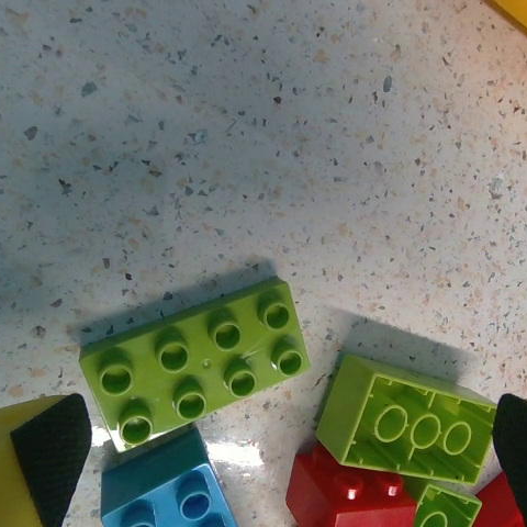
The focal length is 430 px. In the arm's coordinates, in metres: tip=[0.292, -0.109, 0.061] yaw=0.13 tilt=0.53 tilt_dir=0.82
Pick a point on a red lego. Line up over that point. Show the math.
Red lego: at (328, 494)
Where the gripper would land: (239, 359)
Error right in the picture ≈ 0.024 m
Error up in the picture ≈ -0.045 m
Picture right, in the arm's axes = (cos(yaw), sin(yaw)) = (cos(0.13), sin(0.13)) = (0.992, 0.130)
Picture up, in the arm's axes = (-sin(yaw), cos(yaw)) = (-0.130, 0.992)
Move = error right × picture right + error up × picture up = 0.024 × (0.992, 0.130) + (-0.045) × (-0.130, 0.992) = (0.030, -0.042) m
New position = tip + move = (0.292, -0.109) + (0.030, -0.042) = (0.322, -0.151) m
Distance to move = √(0.030² + (-0.042)²) = 0.052 m
Already lined up (within 0.02 m)? 0.052 ≥ 0.02, so no
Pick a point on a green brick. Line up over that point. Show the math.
Green brick: at (158, 376)
Where the gripper would land: (239, 359)
Error right in the picture ≈ -0.023 m
Error up in the picture ≈ -0.002 m
Picture right, in the arm's axes = (cos(yaw), sin(yaw)) = (cos(0.13), sin(0.13)) = (0.992, 0.130)
Picture up, in the arm's axes = (-sin(yaw), cos(yaw)) = (-0.130, 0.992)
Move = error right × picture right + error up × picture up = -0.023 × (0.992, 0.130) + (-0.002) × (-0.130, 0.992) = (-0.023, -0.005) m
New position = tip + move = (0.292, -0.109) + (-0.023, -0.005) = (0.269, -0.114) m
Distance to move = √((-0.023)² + (-0.005)²) = 0.024 m
Already lined up (within 0.02 m)? 0.024 ≥ 0.02, so no
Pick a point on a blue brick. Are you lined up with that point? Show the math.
Blue brick: at (166, 488)
Where the gripper would land: (239, 359)
Error right in the picture ≈ -0.024 m
Error up in the picture ≈ -0.032 m
Picture right, in the arm's axes = (cos(yaw), sin(yaw)) = (cos(0.13), sin(0.13)) = (0.992, 0.130)
Picture up, in the arm's axes = (-sin(yaw), cos(yaw)) = (-0.130, 0.992)
Move = error right × picture right + error up × picture up = -0.024 × (0.992, 0.130) + (-0.032) × (-0.130, 0.992) = (-0.020, -0.035) m
New position = tip + move = (0.292, -0.109) + (-0.020, -0.035) = (0.272, -0.144) m
Distance to move = √((-0.020)² + (-0.035)²) = 0.040 m
Lined up (within 0.02 m)? 0.040 ≥ 0.02, so no
